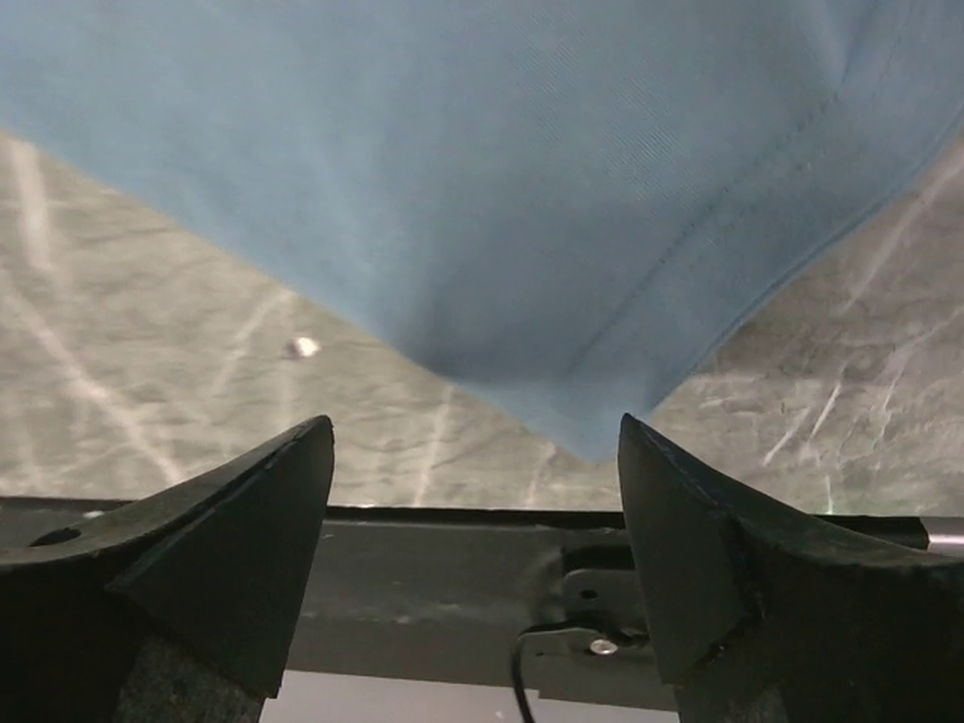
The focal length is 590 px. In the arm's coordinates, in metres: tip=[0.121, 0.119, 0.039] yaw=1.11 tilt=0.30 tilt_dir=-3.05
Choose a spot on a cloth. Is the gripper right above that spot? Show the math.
Cloth: at (550, 195)
Where the gripper would land: (493, 363)
Gap right in the image: about 0.014 m
Gap up in the image: about 0.051 m
Image right, in the arm's axes = (cos(yaw), sin(yaw)) = (cos(1.11), sin(1.11)) = (0.445, 0.896)
Image up, in the arm's axes = (-sin(yaw), cos(yaw)) = (-0.896, 0.445)
Move = gap right * image right + gap up * image up = 0.014 * (0.445, 0.896) + 0.051 * (-0.896, 0.445) = (-0.039, 0.035) m
Target = tip + move = (0.121, 0.119) + (-0.039, 0.035) = (0.082, 0.154) m
Length of the move = sqrt((-0.039)^2 + 0.035^2) = 0.052 m
Lined up (within 0.02 m)? 0.052 >= 0.02, so no
